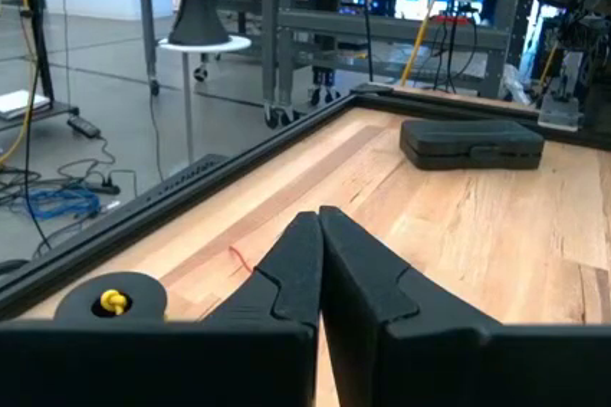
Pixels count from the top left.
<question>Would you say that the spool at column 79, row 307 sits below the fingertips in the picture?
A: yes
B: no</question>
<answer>A: yes</answer>
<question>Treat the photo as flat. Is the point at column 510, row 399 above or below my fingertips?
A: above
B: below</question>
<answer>B: below</answer>
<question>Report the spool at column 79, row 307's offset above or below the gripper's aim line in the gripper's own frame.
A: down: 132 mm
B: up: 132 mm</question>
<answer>A: down: 132 mm</answer>
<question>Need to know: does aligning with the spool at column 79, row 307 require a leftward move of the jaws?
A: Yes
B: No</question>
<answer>A: Yes</answer>
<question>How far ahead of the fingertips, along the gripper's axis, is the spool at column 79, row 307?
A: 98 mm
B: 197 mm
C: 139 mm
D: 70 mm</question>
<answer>C: 139 mm</answer>
